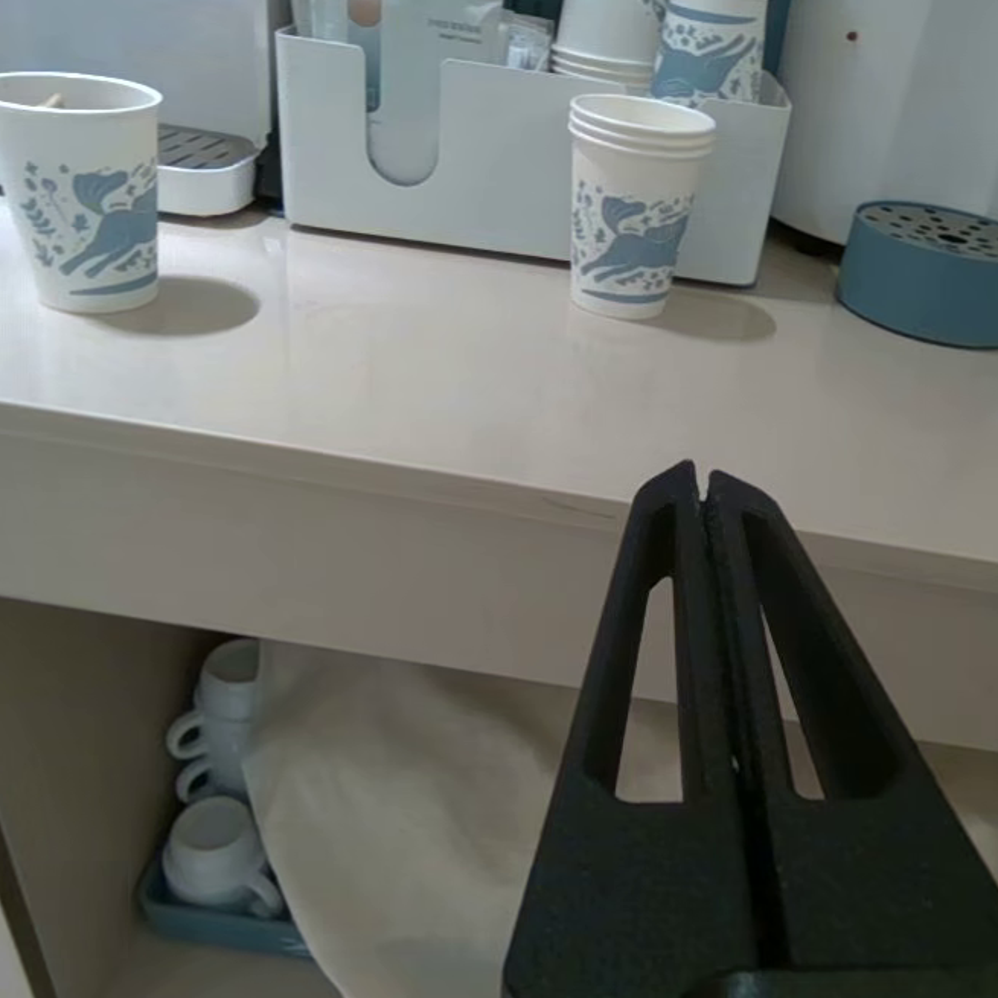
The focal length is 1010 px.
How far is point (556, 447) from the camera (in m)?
0.404
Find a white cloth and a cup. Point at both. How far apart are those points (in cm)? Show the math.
White cloth: at (409, 750), depth ≈ 67.5 cm
Cup: at (70, 122), depth ≈ 39.7 cm
Difference across the image ≈ 31.8 cm
Depth difference = 67.5 - 39.7 = 27.8 cm
Straight-line distance = √(difference across the image² + depth difference²) = √(31.8² + 27.8²) = 42.2 cm
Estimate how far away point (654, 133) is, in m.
0.472
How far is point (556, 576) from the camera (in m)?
0.401
